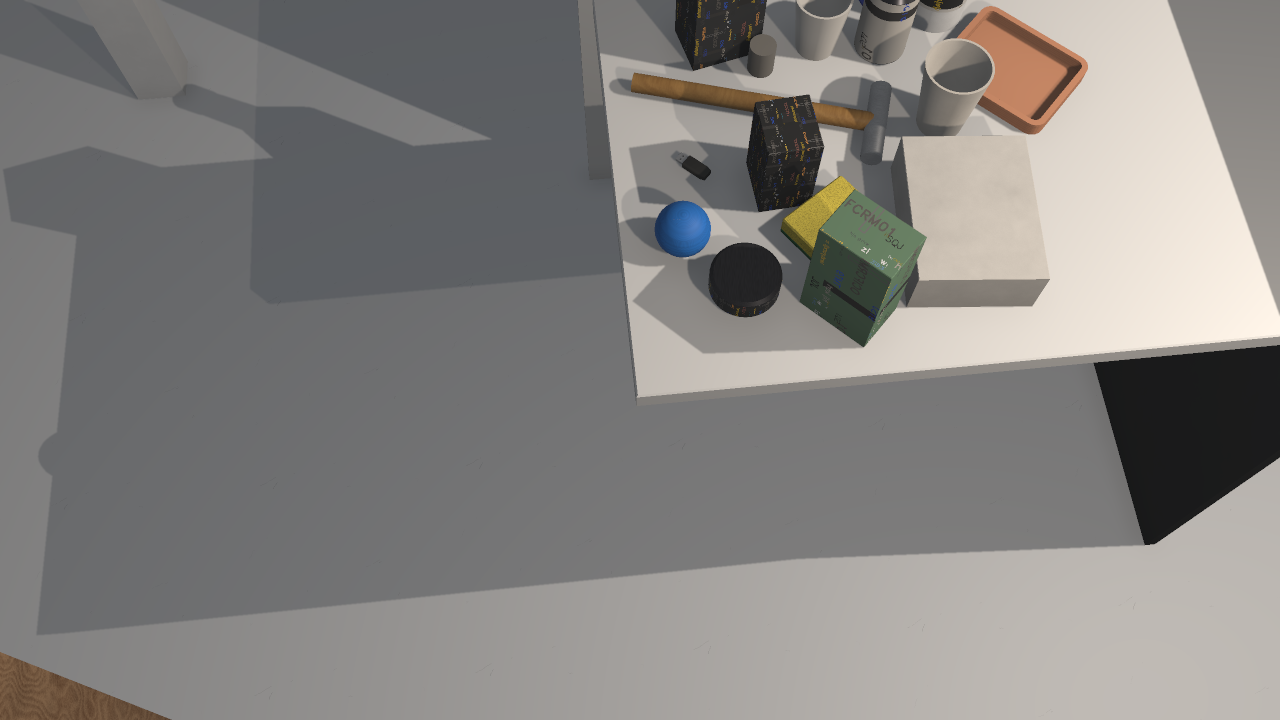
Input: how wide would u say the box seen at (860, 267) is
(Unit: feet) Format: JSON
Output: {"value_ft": 0.4}
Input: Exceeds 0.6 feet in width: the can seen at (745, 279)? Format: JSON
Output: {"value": false}
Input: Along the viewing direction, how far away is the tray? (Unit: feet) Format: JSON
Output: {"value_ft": 5.1}
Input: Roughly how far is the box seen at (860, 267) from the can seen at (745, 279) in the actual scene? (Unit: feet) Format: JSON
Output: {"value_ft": 0.6}
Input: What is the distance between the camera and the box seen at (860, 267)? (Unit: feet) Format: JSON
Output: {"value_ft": 4.2}
